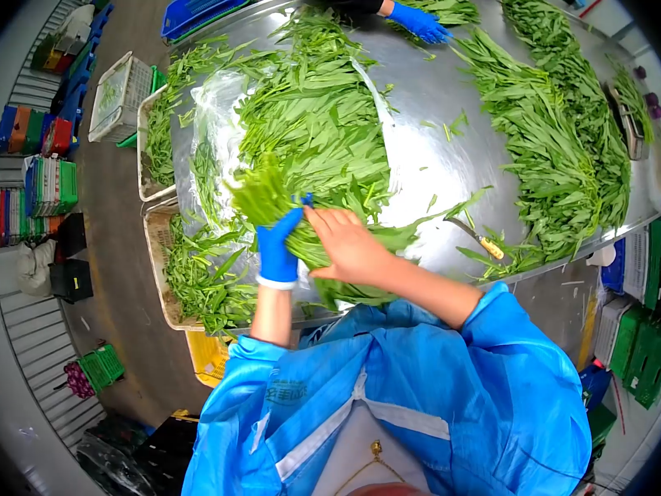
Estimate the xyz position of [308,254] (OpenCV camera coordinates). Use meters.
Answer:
(-0.034, 0.011, 0.402)

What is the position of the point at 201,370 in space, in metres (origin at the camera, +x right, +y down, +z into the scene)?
(-0.797, 0.765, 1.305)

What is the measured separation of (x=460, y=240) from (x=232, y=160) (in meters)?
0.662

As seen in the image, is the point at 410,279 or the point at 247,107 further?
the point at 247,107

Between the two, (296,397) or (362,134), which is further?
(362,134)

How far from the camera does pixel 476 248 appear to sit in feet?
1.960

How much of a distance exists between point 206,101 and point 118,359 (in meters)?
2.421

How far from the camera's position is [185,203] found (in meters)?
0.688

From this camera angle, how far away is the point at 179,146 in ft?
2.162

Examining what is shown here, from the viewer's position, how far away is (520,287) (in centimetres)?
121.9

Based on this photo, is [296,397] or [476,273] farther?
[476,273]

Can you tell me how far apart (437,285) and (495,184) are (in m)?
0.439

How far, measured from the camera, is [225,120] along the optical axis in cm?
63.0

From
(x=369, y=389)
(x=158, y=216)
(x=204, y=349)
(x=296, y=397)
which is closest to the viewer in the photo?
(x=369, y=389)

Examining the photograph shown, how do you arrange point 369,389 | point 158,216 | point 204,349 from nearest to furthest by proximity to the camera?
point 369,389, point 158,216, point 204,349

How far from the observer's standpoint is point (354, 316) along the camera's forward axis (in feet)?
1.497

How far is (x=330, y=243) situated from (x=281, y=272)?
0.280 ft

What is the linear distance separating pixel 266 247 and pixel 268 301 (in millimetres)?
86

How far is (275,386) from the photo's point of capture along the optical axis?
0.852ft

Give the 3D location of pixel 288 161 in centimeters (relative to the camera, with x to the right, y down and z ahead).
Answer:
(-10.2, -20.9, 58.6)

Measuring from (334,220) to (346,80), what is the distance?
429mm

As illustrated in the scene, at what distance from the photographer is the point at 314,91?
566 mm

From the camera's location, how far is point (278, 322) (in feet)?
1.272
